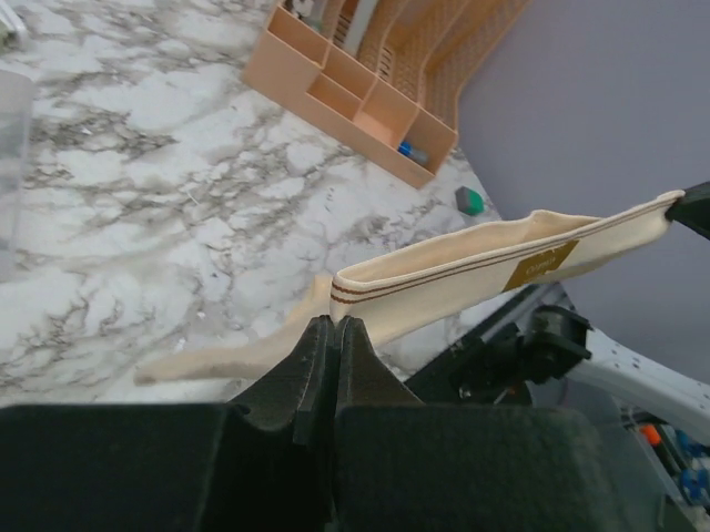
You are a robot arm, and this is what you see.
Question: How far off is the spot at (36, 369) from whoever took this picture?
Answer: 34.3cm

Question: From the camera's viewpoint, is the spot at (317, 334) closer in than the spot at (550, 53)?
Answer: yes

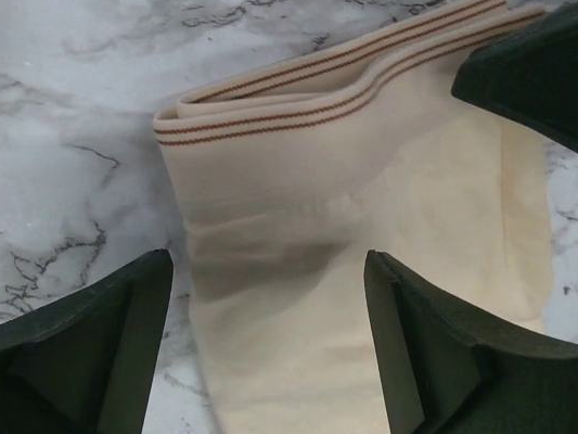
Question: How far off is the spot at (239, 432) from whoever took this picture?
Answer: 20.7cm

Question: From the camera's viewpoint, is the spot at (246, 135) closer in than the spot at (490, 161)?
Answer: yes

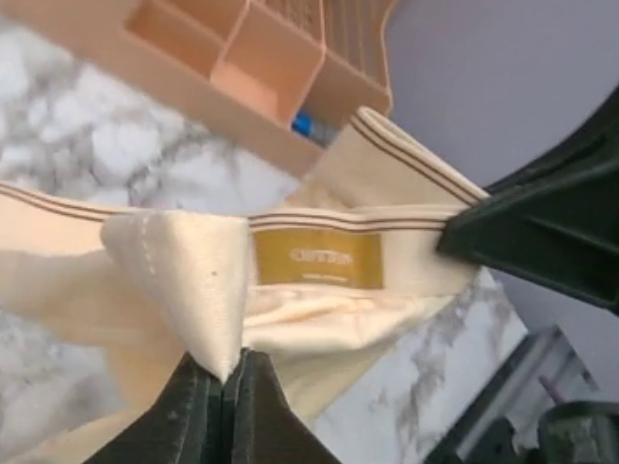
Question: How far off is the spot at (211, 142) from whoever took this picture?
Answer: 58.7cm

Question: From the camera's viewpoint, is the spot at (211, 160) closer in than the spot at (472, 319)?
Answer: yes

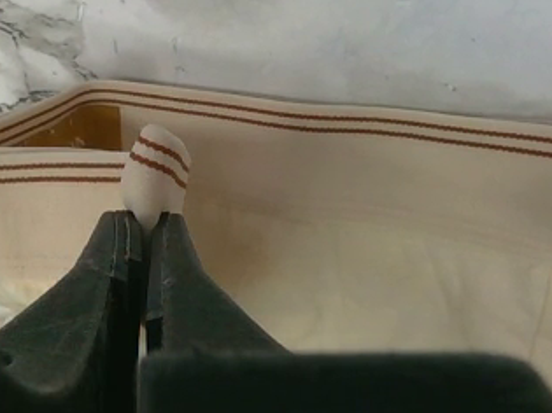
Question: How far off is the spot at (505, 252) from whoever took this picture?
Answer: 19.7cm

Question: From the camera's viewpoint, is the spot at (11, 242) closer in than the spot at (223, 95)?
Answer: yes

